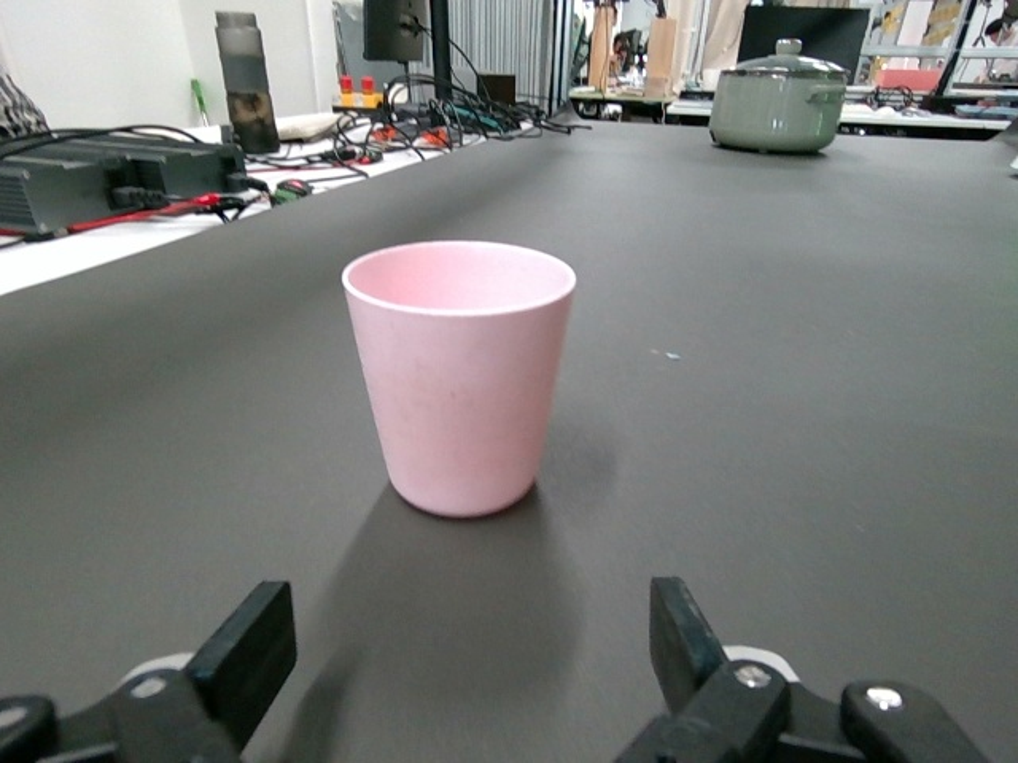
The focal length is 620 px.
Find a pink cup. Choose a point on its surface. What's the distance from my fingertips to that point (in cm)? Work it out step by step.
Where the fingertips would meet: at (475, 621), depth ~ 16.4 cm
Pink cup: at (457, 318), depth ~ 17.3 cm
Forward = object depth - fingertip depth = 17.3 - 16.4 = 0.9 cm
Right of the fingertips ~ -0.6 cm
Down from the fingertips ~ -8.2 cm
Distance = sqrt(forward**2 + right**2 + down**2) = sqrt(0.9**2 + (-0.6)**2 + (-8.2)**2) = 8.3 cm
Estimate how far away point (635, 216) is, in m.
0.657
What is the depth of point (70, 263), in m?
0.485
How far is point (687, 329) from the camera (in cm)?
38.0
